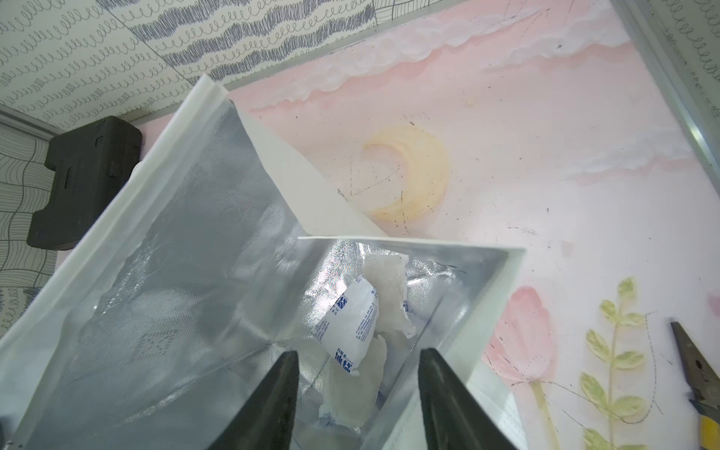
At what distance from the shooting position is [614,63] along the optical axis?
1.139 feet

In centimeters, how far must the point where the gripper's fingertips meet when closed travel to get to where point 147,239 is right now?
14.2

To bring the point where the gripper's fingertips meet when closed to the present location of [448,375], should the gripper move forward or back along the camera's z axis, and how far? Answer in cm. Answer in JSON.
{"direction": "back", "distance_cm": 1.7}

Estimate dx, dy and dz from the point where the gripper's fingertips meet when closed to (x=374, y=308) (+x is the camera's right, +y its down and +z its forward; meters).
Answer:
(0.021, 0.046, 0.200)

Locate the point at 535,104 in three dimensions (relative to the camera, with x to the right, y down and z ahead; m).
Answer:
(0.258, -0.155, 0.362)

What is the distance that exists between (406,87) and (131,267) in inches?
16.58

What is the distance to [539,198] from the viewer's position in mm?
333

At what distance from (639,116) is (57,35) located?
0.897 meters

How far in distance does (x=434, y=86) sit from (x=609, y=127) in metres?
0.239

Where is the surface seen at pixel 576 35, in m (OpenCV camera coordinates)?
(0.325, -0.252, 0.369)

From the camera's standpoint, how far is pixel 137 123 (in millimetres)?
611

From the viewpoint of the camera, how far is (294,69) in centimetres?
49.9

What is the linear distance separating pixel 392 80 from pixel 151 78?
50.0cm

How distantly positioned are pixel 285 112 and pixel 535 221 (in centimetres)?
44.2

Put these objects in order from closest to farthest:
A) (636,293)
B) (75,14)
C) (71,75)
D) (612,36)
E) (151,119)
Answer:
(636,293) → (612,36) → (75,14) → (71,75) → (151,119)

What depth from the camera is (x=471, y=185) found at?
36.0cm

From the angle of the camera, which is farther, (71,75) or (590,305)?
(71,75)

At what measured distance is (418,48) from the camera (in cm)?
43.5

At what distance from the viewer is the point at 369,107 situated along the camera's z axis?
0.433 metres

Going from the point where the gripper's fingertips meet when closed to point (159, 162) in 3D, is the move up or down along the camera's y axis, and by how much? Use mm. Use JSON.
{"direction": "up", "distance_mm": 78}

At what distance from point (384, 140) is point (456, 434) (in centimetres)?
38.8

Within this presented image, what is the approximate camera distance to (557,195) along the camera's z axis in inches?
12.92

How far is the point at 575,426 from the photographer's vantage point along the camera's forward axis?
0.893 feet

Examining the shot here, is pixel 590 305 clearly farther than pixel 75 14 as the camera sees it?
No

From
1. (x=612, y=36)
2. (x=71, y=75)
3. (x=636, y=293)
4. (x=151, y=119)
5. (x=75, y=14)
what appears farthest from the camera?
(x=151, y=119)

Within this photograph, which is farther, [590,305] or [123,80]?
[123,80]

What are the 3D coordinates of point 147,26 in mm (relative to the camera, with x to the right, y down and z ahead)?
(-361, -312, 434)
